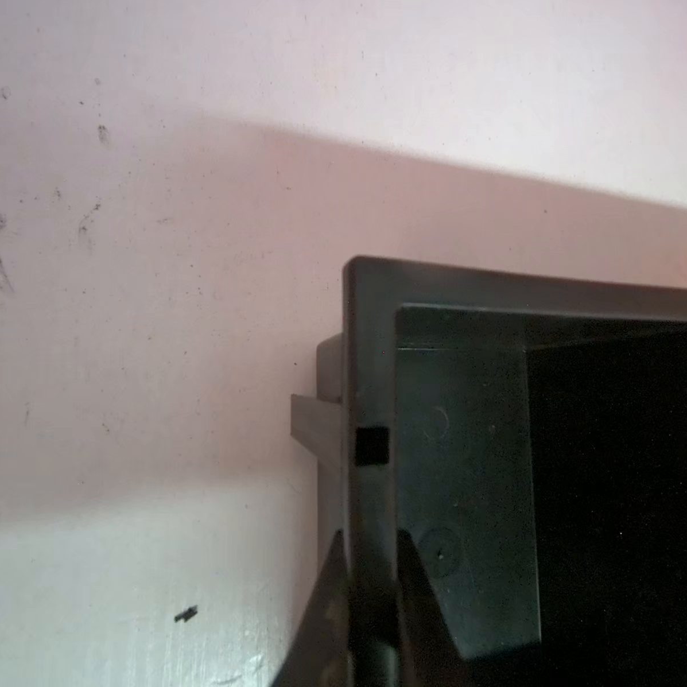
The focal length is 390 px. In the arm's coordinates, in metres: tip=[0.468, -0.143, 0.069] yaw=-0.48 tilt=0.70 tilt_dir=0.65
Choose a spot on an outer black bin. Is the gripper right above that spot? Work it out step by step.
Outer black bin: pixel (540, 415)
Going straight down, the gripper lands at: (362, 560)
Error right in the image ≈ 0.101 m
Error up in the image ≈ 0.030 m
Image right, in the arm's axes = (cos(yaw), sin(yaw)) = (cos(-0.48), sin(-0.48)) = (0.887, -0.462)
Image up, in the arm's axes = (-sin(yaw), cos(yaw)) = (0.462, 0.887)
Move = error right × image right + error up × image up = 0.101 × (0.887, -0.462) + 0.030 × (0.462, 0.887) = (0.103, -0.020) m
Goal = tip + move = (0.468, -0.143) + (0.103, -0.020) = (0.571, -0.163) m
Distance to move = √(0.103² + (-0.020)²) = 0.105 m
Lined up (within 0.02 m)? 0.105 ≥ 0.02, so no
